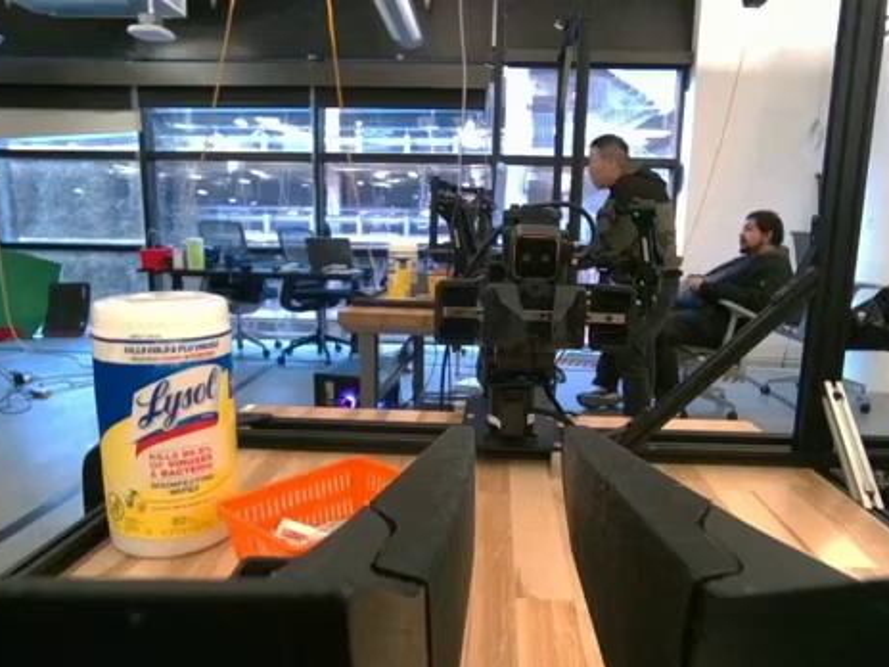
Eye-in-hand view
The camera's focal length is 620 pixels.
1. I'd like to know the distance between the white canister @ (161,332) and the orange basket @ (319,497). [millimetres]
201 millimetres
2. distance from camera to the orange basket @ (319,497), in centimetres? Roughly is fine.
57 centimetres
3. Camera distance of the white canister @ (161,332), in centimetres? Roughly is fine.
49 centimetres
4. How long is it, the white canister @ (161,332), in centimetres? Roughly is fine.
22 centimetres
